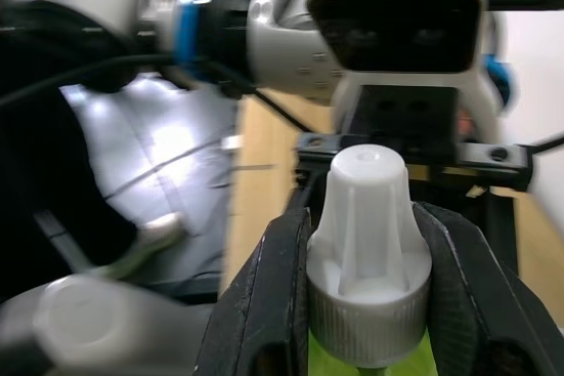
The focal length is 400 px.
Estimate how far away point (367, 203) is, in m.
0.08
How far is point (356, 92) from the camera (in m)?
0.14
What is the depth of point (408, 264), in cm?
7.9
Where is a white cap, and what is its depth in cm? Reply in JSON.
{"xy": [370, 262], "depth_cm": 7.7}
